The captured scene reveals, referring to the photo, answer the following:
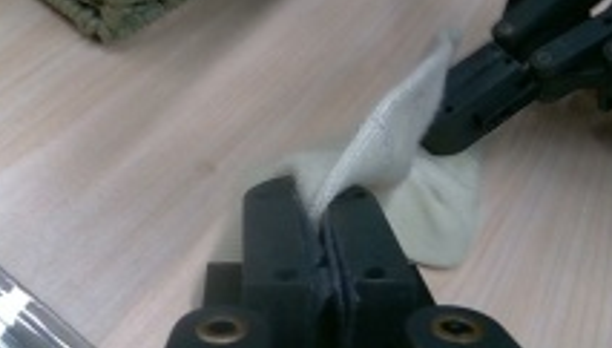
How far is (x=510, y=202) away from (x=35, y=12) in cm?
18.7

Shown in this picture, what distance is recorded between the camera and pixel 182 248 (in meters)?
0.172

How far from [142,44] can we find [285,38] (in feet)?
0.200

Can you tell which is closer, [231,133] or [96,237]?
[96,237]

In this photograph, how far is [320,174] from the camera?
0.372 feet

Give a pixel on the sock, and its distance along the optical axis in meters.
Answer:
(426, 191), 0.225 meters

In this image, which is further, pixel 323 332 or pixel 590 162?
pixel 590 162

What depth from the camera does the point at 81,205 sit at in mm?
165

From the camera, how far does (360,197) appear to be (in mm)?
107

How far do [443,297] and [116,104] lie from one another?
0.399 feet

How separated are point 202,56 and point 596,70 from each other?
0.441 feet

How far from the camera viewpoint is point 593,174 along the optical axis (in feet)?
0.952

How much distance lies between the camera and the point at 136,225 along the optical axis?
169 mm

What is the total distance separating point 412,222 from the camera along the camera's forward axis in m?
0.215

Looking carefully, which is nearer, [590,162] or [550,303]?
[550,303]

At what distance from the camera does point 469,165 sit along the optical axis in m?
0.249

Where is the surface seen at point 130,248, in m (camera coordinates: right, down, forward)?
(-0.048, 0.020, 0.165)

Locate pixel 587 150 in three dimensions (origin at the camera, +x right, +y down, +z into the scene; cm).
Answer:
(12.8, -1.0, 29.8)
